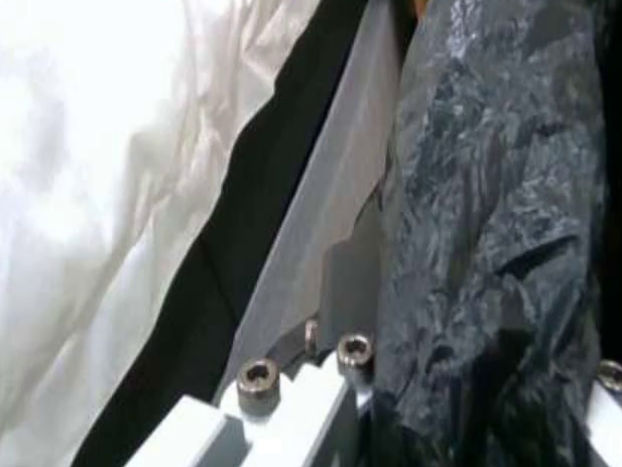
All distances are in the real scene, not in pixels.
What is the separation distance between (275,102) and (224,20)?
204mm

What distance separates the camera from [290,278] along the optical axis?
0.52 meters

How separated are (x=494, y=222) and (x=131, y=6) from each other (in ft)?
0.86

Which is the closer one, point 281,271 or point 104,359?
point 104,359

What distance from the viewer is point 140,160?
0.28 meters

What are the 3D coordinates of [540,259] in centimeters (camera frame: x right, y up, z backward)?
(3.8, -0.3, -7.9)

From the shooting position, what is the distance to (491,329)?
7.5cm

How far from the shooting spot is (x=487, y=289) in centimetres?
7.8

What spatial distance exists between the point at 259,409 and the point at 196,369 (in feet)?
1.13

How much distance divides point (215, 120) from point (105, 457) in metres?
0.19

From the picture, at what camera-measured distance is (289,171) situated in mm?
608

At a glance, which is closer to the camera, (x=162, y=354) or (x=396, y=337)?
(x=396, y=337)

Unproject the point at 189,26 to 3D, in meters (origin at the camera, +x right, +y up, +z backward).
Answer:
(-0.079, 0.102, -0.330)

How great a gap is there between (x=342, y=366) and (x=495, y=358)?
1.20 inches

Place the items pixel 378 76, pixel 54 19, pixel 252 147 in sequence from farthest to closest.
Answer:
pixel 378 76
pixel 252 147
pixel 54 19

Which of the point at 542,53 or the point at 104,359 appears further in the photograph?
the point at 104,359

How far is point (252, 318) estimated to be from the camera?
493 mm

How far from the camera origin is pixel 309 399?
0.271ft

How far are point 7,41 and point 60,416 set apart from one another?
0.430ft

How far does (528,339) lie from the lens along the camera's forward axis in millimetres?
75

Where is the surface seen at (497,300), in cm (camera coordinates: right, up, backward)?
(3.0, -0.8, -7.7)

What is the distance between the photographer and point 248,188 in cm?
51.3

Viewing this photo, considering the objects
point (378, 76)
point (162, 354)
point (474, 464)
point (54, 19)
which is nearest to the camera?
point (474, 464)
